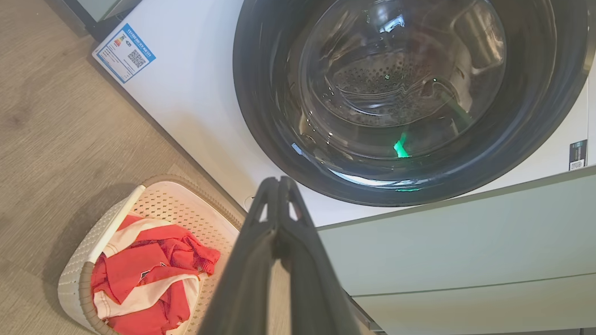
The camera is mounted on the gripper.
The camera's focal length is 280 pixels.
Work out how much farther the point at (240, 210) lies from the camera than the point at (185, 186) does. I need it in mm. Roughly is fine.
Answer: 294
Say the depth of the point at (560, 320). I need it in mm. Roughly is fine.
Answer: 924
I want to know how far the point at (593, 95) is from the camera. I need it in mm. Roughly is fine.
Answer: 388
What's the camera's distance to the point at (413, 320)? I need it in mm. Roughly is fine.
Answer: 1126
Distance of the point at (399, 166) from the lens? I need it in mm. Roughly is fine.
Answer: 510
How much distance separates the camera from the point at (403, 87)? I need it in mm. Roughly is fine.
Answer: 449
